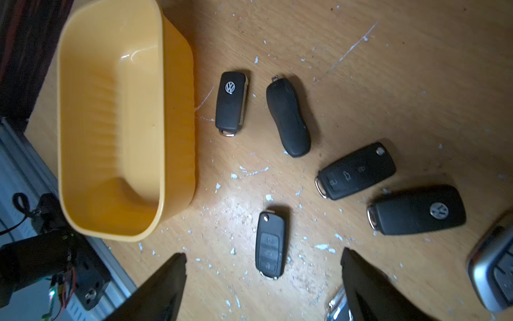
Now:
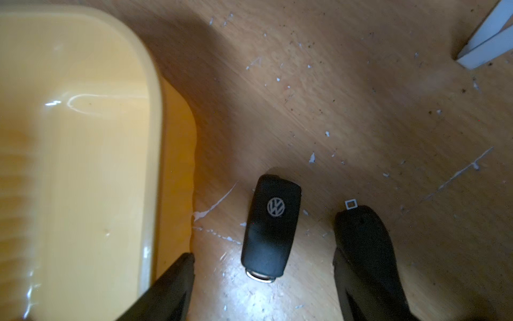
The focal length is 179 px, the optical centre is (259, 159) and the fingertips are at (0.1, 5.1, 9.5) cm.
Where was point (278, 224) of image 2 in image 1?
[232, 97]
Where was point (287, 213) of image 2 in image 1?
[236, 90]
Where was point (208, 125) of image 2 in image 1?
[196, 55]
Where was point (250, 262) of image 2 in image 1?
[219, 123]
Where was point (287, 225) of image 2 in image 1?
[237, 96]
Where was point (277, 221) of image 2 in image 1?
[231, 95]
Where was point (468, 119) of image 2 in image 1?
[359, 6]
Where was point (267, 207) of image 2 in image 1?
[225, 88]
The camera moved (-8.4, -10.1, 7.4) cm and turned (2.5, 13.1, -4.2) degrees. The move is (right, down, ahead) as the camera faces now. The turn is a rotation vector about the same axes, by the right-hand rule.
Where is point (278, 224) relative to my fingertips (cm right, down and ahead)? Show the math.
Same point in image 1: (232, 97)
Lens distortion: small, but non-square pixels can throw off triangulation
Depth by eye ≈ 12.0 cm
Right of the camera ≈ 1.3 cm
Down from the camera ≈ 4.1 cm
From the fingertips = (right, down, depth) - fingertips = (1.3, 4.1, 12.0) - (0.1, 5.1, 9.5) = (1.2, -1.0, 2.5) cm
Between the fingers? no
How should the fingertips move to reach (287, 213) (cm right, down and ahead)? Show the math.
Same point in image 1: (236, 90)
Lens distortion: small, but non-square pixels can throw off triangulation
Depth by eye ≈ 12.0 cm
Right of the camera ≈ 1.9 cm
Down from the camera ≈ 3.4 cm
From the fingertips = (right, down, depth) - fingertips = (1.9, 3.4, 12.0) - (0.1, 5.1, 9.5) = (1.8, -1.7, 2.5) cm
Between the fingers? no
